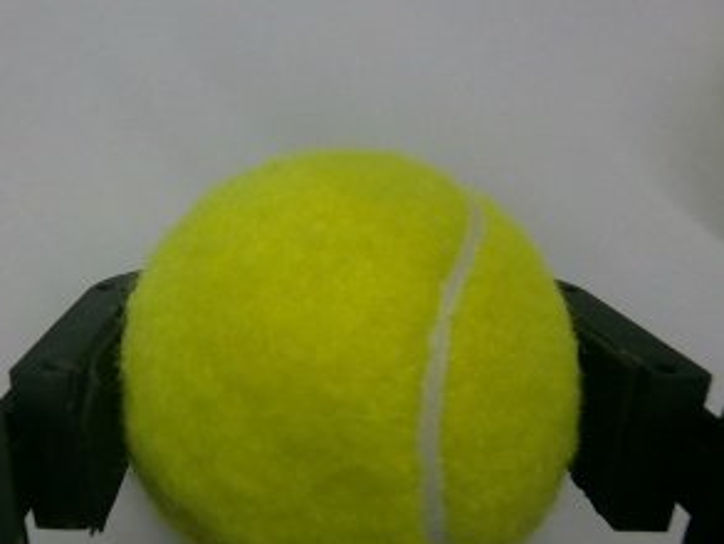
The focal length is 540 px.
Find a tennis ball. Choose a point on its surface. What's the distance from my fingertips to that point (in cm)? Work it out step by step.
Where the fingertips would meet: at (328, 305), depth ≈ 11.2 cm
Tennis ball: at (349, 354), depth ≈ 5.5 cm
Forward = object depth - fingertip depth = 5.5 - 11.2 = -5.7 cm
Right of the fingertips ≈ -0.2 cm
Down from the fingertips ≈ 0.2 cm
Straight-line distance = √(forward² + right² + down²) = √((-5.7)² + (-0.2)² + 0.2²) = 5.7 cm
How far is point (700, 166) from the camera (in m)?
0.142
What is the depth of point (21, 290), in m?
0.131
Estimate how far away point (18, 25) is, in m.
0.157
